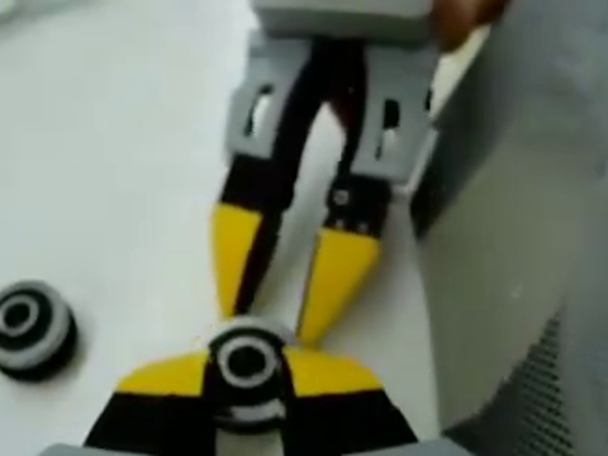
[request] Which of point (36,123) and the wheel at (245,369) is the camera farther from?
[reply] point (36,123)
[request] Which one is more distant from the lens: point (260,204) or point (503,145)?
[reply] point (503,145)
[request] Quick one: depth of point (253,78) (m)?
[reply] 0.155 m
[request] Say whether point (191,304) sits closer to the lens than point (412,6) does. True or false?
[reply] false
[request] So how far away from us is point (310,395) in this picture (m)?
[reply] 0.090 m
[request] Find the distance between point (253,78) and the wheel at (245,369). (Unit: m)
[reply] 0.114 m
